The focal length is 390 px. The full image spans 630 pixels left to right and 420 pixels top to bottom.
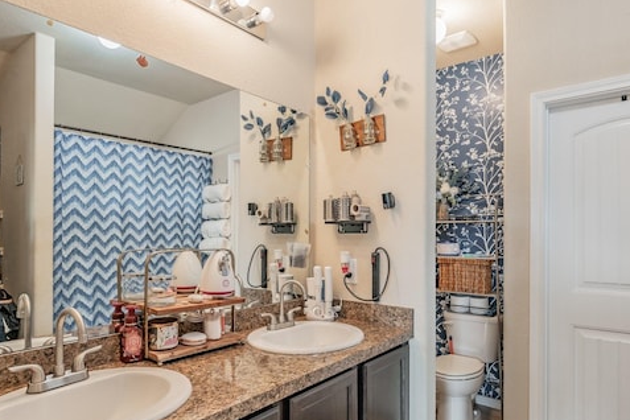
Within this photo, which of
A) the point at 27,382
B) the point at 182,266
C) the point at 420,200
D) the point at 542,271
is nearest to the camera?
the point at 27,382

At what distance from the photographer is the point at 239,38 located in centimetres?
182

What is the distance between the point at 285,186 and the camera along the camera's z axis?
2071mm

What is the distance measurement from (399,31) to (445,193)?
1635 mm

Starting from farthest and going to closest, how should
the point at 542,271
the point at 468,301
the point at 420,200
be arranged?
the point at 468,301, the point at 542,271, the point at 420,200

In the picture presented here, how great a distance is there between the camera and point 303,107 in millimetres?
2160

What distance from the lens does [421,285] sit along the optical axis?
5.82 feet

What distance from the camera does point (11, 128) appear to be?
1141 millimetres

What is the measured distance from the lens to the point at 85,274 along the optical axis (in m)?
1.28

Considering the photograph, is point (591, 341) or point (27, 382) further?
point (591, 341)

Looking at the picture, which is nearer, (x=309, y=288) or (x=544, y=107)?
(x=309, y=288)

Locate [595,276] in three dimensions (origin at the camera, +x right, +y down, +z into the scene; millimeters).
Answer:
(1501, 363, 2133)

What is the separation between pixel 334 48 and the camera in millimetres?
2176

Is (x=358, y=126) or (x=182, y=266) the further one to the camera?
(x=358, y=126)

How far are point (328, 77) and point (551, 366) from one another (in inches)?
80.5

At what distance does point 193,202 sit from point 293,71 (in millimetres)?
946

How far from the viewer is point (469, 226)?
317 cm

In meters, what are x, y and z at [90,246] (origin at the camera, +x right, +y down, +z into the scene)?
(-0.76, 0.12, 1.30)

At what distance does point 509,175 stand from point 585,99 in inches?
20.5

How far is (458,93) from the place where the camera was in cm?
334

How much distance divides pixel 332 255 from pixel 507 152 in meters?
1.21

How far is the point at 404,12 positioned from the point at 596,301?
1.79m

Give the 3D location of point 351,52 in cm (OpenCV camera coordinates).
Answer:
(19, -81, 210)
